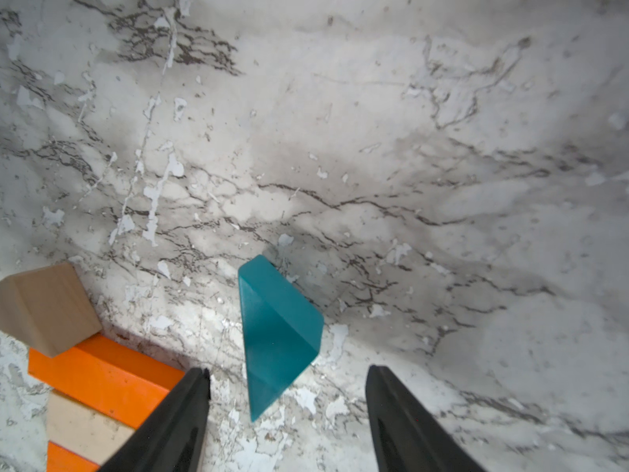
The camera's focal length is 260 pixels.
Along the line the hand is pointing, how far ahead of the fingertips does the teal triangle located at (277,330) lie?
0.5 centimeters

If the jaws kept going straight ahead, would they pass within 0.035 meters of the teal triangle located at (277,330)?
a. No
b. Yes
b. Yes

